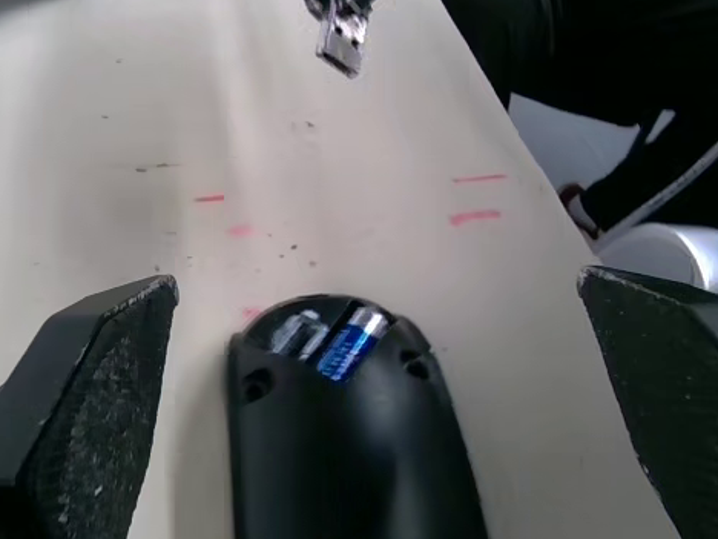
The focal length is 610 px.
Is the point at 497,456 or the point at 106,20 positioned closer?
the point at 497,456

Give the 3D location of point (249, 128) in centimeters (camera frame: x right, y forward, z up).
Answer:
(-4.6, 24.6, 5.9)

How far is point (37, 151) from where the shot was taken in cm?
22.7

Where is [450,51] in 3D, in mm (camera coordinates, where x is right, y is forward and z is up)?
(45, 291, 106)

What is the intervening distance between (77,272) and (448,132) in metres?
0.156

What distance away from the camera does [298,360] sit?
15.9cm

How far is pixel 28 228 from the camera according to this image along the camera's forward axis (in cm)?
20.4

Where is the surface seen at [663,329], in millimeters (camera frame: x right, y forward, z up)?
(40, 81, -8)

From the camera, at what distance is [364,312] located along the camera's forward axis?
0.174 m

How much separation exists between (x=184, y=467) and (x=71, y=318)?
0.323 feet

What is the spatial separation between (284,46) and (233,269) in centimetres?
13.5

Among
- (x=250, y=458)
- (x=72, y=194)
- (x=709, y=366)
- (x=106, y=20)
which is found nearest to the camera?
(x=709, y=366)

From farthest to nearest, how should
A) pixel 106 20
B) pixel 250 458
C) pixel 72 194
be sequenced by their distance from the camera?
1. pixel 106 20
2. pixel 72 194
3. pixel 250 458

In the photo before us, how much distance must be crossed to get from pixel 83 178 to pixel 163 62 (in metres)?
0.079

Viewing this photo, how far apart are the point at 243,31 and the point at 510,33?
1.585ft

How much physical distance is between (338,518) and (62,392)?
0.089m

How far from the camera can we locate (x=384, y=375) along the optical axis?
159 millimetres

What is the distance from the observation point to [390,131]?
252 mm

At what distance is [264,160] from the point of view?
236 mm

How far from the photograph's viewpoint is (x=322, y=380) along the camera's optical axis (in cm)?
15.4

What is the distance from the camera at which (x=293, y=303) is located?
178mm

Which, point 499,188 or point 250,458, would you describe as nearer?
point 250,458
